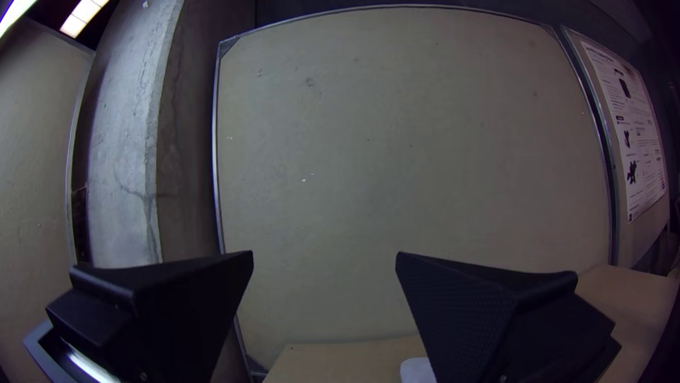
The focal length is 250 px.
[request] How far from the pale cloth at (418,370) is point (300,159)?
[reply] 595 mm
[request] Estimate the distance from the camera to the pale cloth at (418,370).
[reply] 367 mm
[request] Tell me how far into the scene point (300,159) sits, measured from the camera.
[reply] 669 mm
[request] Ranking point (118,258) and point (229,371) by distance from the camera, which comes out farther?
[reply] point (229,371)
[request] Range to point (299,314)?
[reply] 642 mm
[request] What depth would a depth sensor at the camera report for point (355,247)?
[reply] 631 mm
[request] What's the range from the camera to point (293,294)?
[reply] 648 mm
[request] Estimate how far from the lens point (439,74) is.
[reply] 622 mm
